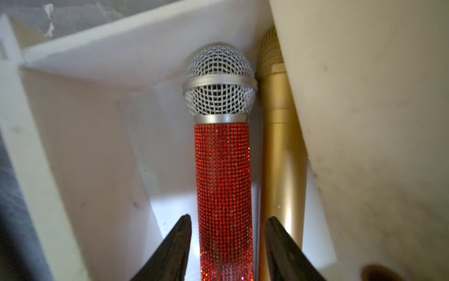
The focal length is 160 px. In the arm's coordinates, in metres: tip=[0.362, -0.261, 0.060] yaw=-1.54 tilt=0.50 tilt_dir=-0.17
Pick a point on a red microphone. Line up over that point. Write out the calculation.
Red microphone: at (223, 183)
Spot straight below the gripper: (225, 225)
Error right in the picture ≈ -0.001 m
Error up in the picture ≈ 0.025 m
Picture right, in the arm's axes = (cos(yaw), sin(yaw)) = (cos(-1.54), sin(-1.54)) = (0.031, -1.000)
Picture up, in the arm's axes = (-sin(yaw), cos(yaw)) = (1.000, 0.031)
Move = error right · picture right + error up · picture up = -0.001 · (0.031, -1.000) + 0.025 · (1.000, 0.031) = (0.025, 0.002) m
Goal = tip + move = (0.362, -0.261) + (0.025, 0.002) = (0.387, -0.259) m
Distance to move = √(0.025² + 0.002²) = 0.025 m
Lined up already (within 0.02 m)? 0.025 ≥ 0.02, so no
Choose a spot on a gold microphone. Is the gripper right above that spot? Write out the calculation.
Gold microphone: at (279, 146)
Spot straight below the gripper: (225, 225)
Error right in the picture ≈ 0.037 m
Error up in the picture ≈ 0.044 m
Picture right, in the arm's axes = (cos(yaw), sin(yaw)) = (cos(-1.54), sin(-1.54)) = (0.031, -1.000)
Picture up, in the arm's axes = (-sin(yaw), cos(yaw)) = (1.000, 0.031)
Move = error right · picture right + error up · picture up = 0.037 · (0.031, -1.000) + 0.044 · (1.000, 0.031) = (0.045, -0.036) m
Goal = tip + move = (0.362, -0.261) + (0.045, -0.036) = (0.407, -0.297) m
Distance to move = √(0.045² + (-0.036)²) = 0.058 m
Lined up (within 0.02 m)? 0.058 ≥ 0.02, so no
